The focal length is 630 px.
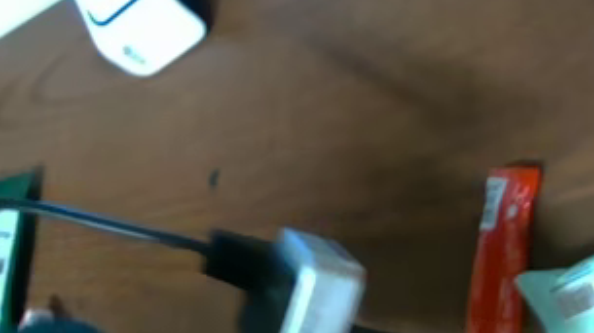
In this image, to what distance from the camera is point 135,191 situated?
57.6 centimetres

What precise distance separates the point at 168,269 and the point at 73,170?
0.18 metres

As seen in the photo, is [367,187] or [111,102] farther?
[111,102]

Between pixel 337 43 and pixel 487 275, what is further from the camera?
pixel 337 43

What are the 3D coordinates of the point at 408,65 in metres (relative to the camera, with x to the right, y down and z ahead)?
(0.078, -0.071, 0.450)

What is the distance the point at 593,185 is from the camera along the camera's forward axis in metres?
0.37

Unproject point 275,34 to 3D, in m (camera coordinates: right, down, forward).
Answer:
(-0.018, -0.109, 0.524)

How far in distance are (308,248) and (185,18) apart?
0.33 meters

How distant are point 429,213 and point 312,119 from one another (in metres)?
0.12

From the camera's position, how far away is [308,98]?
491 millimetres

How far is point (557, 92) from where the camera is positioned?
0.39m

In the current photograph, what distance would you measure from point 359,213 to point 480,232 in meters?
0.09

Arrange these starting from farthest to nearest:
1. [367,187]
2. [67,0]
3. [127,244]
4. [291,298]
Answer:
[67,0] > [127,244] > [367,187] > [291,298]

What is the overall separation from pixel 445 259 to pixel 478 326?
49 mm

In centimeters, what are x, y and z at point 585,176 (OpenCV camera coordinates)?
(16.7, 0.6, 36.9)

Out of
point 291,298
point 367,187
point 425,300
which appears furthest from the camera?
point 367,187

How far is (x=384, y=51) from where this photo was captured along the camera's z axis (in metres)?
0.46

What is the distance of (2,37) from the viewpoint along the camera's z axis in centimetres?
76.5

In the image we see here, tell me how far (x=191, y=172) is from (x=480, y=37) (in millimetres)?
259

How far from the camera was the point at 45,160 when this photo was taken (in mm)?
664

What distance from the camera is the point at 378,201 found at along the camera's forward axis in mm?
439

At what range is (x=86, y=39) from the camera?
2.196 ft
